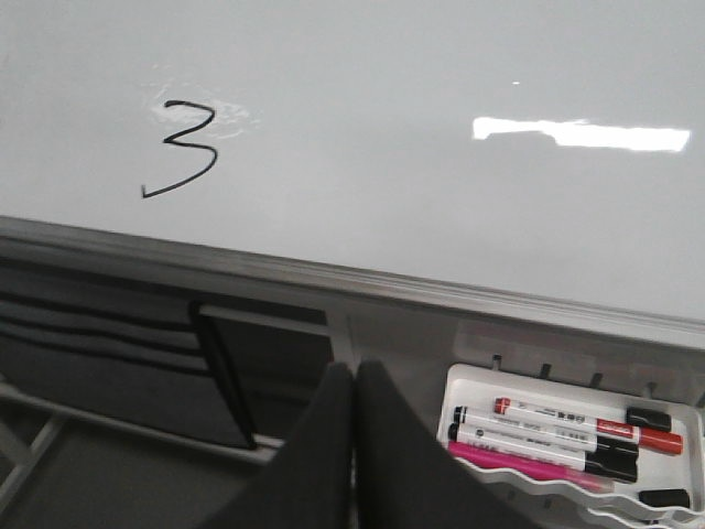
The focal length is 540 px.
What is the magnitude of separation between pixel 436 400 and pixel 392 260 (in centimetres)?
21.7

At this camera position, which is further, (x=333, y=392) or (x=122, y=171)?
(x=122, y=171)

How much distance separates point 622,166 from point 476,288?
4.44 inches

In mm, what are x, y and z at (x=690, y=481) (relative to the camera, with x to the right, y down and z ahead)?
(252, 173, 411)

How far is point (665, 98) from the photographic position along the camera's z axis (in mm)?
302

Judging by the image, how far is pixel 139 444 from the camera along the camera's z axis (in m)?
1.210

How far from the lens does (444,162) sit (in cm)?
34.6

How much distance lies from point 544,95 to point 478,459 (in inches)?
11.04

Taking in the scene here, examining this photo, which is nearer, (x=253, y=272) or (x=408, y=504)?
(x=408, y=504)

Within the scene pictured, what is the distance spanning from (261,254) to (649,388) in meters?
0.321

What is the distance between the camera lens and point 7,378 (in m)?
0.793

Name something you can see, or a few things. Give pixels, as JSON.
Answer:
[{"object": "small white plastic tray", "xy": [573, 503]}]

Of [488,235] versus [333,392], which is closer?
[333,392]

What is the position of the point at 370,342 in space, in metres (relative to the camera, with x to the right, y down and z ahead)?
(0.012, 0.080, 0.485)

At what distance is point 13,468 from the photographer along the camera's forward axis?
1125 millimetres

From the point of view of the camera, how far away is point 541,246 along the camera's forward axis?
340 mm

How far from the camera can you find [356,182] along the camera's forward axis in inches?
14.39

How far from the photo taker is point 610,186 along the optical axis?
320mm
